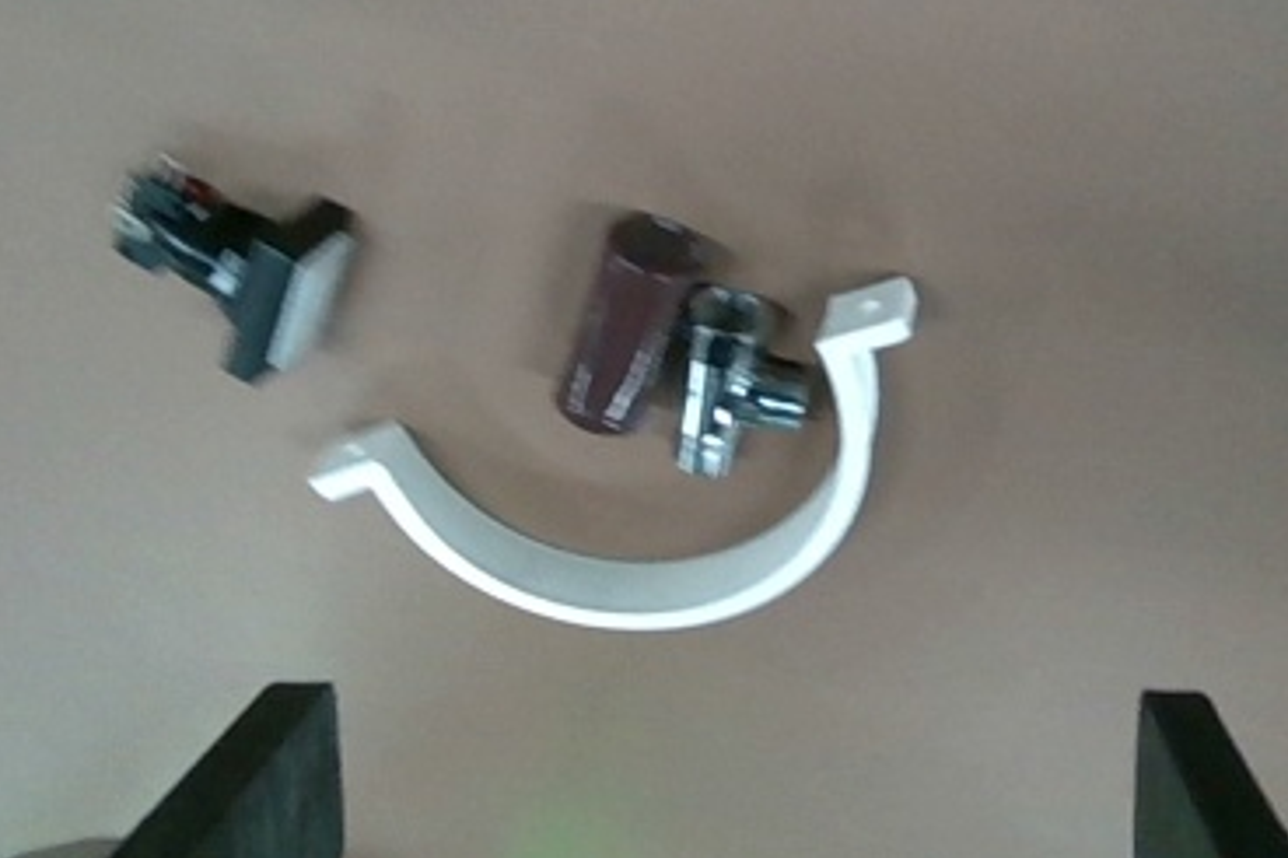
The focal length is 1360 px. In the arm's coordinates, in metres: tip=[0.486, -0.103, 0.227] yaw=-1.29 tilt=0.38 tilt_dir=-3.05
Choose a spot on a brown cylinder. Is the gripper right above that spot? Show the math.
Brown cylinder: at (624, 323)
Spot straight below the gripper: (843, 98)
Gap right in the picture ≈ -0.061 m
Gap up in the picture ≈ -0.059 m
Picture right, in the arm's axes = (cos(yaw), sin(yaw)) = (cos(-1.29), sin(-1.29)) = (0.277, -0.961)
Picture up, in the arm's axes = (-sin(yaw), cos(yaw)) = (0.961, 0.277)
Move = gap right · picture right + gap up · picture up = -0.061 · (0.277, -0.961) + (-0.059) · (0.961, 0.277) = (-0.074, 0.042) m
Target = tip + move = (0.486, -0.103) + (-0.074, 0.042) = (0.412, -0.061) m
Distance to move = √((-0.074)² + 0.042²) = 0.085 m
Lined up (within 0.02 m)? 0.085 ≥ 0.02, so no
